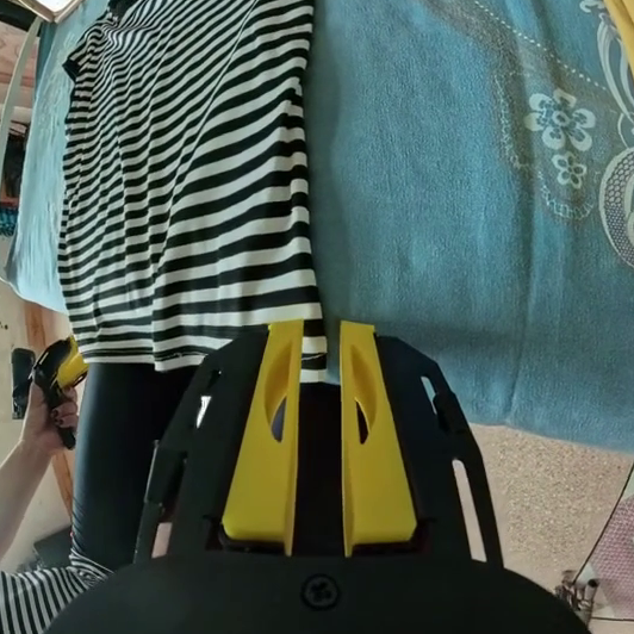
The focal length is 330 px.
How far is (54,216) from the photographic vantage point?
1.788 ft

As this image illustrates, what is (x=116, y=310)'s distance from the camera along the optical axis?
38.2 cm

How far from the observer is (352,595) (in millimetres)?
42

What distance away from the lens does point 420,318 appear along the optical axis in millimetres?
188

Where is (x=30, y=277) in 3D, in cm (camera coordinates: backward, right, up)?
(-68.3, -74.3, 11.4)

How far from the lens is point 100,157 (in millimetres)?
405

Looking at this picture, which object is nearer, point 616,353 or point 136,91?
point 616,353

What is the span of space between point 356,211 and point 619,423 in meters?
0.203

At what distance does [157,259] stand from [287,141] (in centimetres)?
19.2

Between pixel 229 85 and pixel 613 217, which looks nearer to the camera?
pixel 613 217

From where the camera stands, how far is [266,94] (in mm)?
226

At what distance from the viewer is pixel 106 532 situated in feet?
1.135

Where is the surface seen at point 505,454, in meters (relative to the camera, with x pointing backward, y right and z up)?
(-0.703, 0.467, -0.334)

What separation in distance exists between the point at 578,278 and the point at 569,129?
0.083 m

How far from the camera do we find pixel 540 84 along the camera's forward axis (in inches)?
5.50

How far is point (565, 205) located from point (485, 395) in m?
0.112

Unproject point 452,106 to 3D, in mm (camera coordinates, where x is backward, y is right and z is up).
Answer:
(-169, 79, 126)

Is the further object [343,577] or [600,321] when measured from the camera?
[600,321]

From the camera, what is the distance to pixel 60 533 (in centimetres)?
274.5

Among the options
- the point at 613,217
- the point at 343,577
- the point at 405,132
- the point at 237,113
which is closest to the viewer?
the point at 343,577

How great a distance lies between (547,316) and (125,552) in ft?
1.729

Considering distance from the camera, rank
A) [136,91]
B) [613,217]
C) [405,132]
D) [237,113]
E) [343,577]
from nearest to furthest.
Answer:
[343,577], [613,217], [405,132], [237,113], [136,91]

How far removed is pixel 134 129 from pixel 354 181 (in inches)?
12.79
